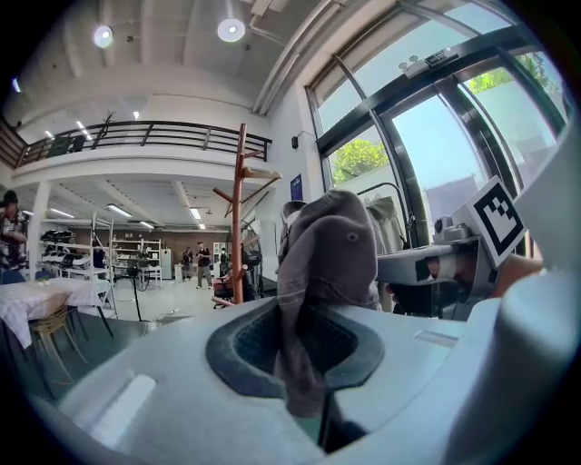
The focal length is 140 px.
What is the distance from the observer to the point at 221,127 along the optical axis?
2.367m

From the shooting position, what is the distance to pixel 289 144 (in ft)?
7.137

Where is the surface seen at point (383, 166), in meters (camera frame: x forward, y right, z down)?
(1.193, 0.979, -0.684)

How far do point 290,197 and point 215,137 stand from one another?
2.125 m

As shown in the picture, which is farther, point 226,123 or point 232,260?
point 226,123

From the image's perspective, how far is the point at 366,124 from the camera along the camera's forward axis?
1286 millimetres

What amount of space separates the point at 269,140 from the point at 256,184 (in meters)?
1.409

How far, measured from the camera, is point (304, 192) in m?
1.767

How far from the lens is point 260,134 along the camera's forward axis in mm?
2924

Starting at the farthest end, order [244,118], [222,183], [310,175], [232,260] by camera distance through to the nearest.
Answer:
[244,118] > [222,183] > [310,175] > [232,260]

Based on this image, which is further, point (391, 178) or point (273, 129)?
point (273, 129)

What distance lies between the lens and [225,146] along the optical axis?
2399 mm

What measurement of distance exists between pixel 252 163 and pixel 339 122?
165.5cm

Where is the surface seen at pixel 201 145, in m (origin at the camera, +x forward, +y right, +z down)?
(2.120, -1.700, -1.666)

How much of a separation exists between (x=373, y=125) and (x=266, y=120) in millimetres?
3080

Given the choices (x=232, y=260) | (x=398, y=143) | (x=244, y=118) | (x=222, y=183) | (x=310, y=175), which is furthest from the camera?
(x=244, y=118)

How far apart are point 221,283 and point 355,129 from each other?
3.993 meters

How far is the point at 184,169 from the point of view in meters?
1.808

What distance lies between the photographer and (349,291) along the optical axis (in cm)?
9.4

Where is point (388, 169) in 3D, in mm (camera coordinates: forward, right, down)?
(1148, 997, -637)

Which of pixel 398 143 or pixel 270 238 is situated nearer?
pixel 398 143

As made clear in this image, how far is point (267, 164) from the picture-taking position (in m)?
2.552

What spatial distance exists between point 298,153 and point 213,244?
501.3cm
